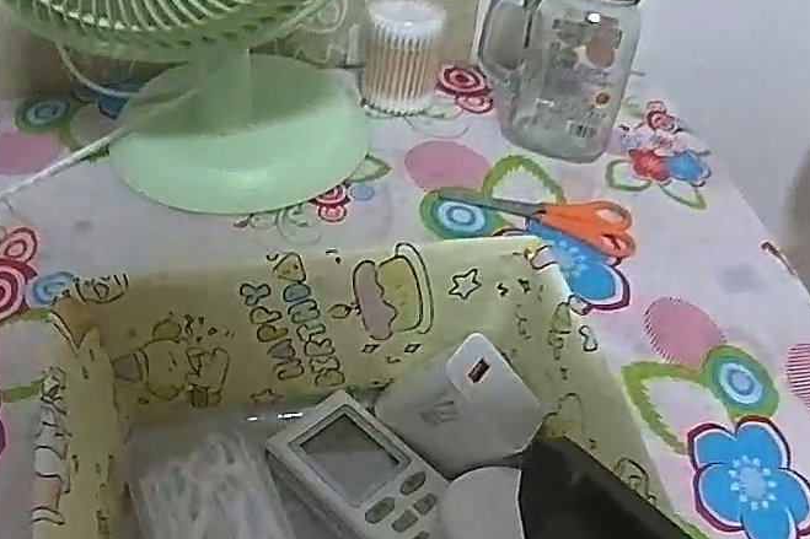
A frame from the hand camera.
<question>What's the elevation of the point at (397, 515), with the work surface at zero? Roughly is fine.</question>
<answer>30mm.</answer>
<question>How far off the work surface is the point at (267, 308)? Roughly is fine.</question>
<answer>79mm.</answer>
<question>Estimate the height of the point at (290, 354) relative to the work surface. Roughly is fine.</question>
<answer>52mm.</answer>
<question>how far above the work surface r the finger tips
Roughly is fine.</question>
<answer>172mm.</answer>
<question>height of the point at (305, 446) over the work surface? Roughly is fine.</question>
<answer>28mm.</answer>
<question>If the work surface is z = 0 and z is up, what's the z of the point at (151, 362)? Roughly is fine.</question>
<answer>56mm.</answer>
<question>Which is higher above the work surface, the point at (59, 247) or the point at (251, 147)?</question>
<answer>The point at (251, 147).</answer>
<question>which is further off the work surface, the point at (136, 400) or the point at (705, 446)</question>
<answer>The point at (136, 400).</answer>
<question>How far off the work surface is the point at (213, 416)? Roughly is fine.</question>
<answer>23mm.</answer>
